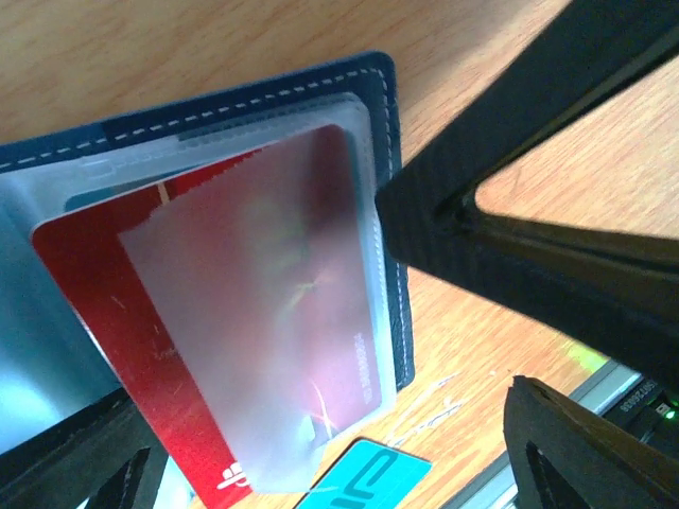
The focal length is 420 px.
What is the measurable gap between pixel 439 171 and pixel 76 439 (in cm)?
7.2

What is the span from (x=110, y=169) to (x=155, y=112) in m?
0.013

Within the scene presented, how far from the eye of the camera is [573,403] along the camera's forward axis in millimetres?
77

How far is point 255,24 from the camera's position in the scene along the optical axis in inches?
3.00

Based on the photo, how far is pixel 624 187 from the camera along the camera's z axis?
15.1 cm

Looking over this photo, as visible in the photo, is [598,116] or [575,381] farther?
[575,381]

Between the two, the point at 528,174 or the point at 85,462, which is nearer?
the point at 85,462

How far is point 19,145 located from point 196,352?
4.9 cm

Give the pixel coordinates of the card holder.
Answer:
(213,106)

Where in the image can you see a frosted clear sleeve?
[266,319]

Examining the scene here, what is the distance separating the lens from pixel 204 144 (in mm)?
76

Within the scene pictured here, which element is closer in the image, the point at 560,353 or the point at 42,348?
the point at 42,348

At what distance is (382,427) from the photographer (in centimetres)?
14.9

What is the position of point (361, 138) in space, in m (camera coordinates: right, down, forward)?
(0.005, -0.025, 0.090)

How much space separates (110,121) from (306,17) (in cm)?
4.1

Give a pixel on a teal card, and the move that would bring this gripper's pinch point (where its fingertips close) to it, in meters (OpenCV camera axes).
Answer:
(366, 478), offset (0.011, 0.054, 0.063)

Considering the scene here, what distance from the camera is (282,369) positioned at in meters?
0.104

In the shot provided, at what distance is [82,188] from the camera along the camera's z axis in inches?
2.78

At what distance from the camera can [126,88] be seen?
0.236 ft

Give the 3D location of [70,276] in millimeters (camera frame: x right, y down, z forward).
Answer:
(-45, 4, 70)

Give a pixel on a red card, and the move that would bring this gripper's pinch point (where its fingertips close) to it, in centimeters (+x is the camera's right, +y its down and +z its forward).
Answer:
(107, 308), offset (-4.2, -2.4, -2.1)
